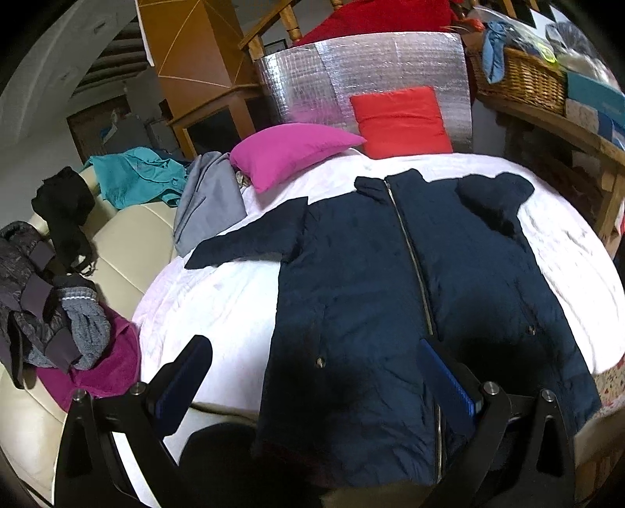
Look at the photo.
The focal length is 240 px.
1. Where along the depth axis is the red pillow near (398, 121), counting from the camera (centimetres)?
83.8 cm
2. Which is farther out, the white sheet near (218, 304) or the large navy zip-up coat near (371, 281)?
the white sheet
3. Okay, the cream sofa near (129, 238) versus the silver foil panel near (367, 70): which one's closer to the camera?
the cream sofa
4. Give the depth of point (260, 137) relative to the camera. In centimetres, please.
70.8 cm
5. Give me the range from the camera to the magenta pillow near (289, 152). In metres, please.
0.657 m
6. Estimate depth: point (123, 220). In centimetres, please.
58.6 cm
